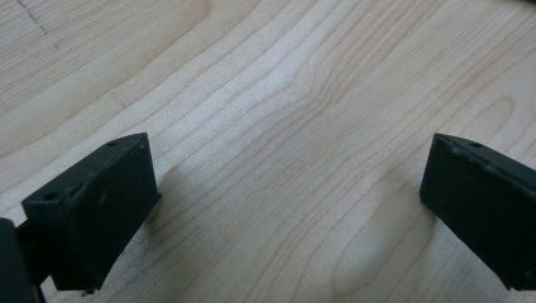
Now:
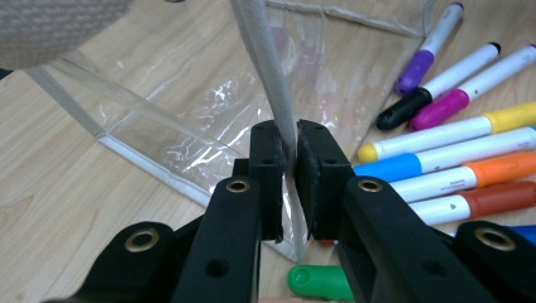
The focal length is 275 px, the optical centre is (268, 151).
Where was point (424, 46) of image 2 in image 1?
out of view
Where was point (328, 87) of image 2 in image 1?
out of view
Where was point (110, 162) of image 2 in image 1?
out of view
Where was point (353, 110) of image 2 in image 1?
out of view
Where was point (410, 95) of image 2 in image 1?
out of view
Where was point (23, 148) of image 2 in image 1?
out of view
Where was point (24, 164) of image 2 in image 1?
out of view
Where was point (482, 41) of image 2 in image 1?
out of view
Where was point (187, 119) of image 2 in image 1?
out of view
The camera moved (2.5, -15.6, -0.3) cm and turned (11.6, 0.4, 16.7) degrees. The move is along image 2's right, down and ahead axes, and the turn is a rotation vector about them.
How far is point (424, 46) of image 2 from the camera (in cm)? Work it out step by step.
In image 1: out of view, so can't triangulate
Estimated depth ≈ 24.4 cm
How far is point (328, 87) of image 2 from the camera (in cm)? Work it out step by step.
In image 1: out of view, so can't triangulate
Estimated depth ≈ 24.3 cm
